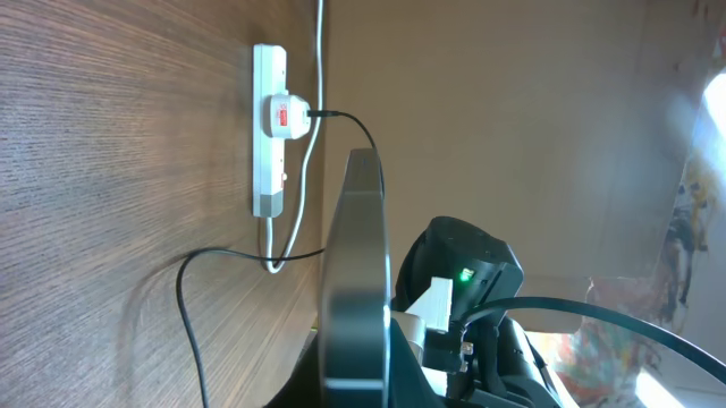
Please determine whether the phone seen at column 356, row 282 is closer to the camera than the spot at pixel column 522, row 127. yes
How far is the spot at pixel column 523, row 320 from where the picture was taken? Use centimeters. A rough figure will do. 89 cm
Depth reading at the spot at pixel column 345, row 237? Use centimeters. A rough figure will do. 7 cm
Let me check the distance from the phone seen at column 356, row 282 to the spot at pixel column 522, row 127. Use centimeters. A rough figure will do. 82 cm
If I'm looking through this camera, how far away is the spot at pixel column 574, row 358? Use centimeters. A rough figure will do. 259 cm
